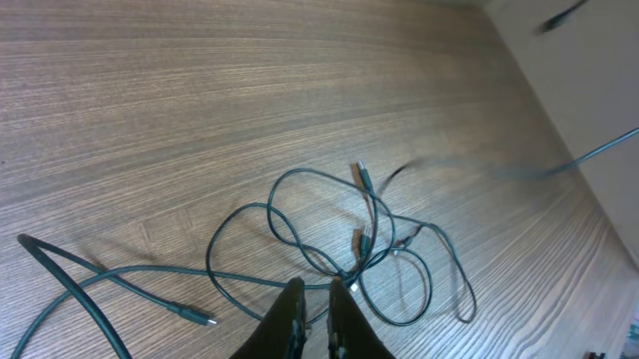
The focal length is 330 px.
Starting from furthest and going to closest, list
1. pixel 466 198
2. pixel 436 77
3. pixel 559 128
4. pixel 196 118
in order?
pixel 559 128
pixel 436 77
pixel 466 198
pixel 196 118

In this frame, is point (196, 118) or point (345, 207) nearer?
point (196, 118)

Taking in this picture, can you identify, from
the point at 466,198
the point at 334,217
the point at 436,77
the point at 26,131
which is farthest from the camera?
the point at 436,77

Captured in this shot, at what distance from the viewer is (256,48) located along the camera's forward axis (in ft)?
1.333

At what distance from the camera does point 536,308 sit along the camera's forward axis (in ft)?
1.676

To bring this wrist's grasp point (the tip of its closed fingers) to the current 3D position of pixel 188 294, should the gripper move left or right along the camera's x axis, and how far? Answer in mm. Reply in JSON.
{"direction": "left", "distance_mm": 110}

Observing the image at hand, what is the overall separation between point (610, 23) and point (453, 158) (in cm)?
56.0

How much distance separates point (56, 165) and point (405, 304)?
37.2 cm

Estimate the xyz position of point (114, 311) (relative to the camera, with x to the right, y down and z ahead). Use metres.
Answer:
(-0.155, 0.099, 0.241)

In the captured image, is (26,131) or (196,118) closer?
(26,131)

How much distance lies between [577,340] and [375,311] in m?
0.430

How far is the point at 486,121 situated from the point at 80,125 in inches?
26.06

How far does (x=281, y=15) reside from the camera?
17.76 inches

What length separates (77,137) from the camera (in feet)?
0.885

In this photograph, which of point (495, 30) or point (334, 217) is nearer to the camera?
point (334, 217)

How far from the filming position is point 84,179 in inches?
10.31

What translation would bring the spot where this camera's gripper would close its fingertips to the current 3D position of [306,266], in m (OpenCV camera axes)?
(-0.014, 0.056, 0.239)

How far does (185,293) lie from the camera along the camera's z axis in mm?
269

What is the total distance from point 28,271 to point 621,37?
107.0 centimetres

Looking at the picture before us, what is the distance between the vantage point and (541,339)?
1.604 ft

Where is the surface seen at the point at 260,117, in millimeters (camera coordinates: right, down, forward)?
(-69, -73, 372)

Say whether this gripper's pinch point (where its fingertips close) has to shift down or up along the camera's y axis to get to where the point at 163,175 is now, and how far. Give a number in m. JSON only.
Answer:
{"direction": "up", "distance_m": 0.039}

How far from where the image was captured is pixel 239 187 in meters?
0.328

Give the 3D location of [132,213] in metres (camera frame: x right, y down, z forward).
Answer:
(-0.158, 0.028, 0.271)

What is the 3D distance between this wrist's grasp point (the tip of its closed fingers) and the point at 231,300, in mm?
217

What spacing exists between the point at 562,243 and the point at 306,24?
631mm

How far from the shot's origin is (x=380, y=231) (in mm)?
402
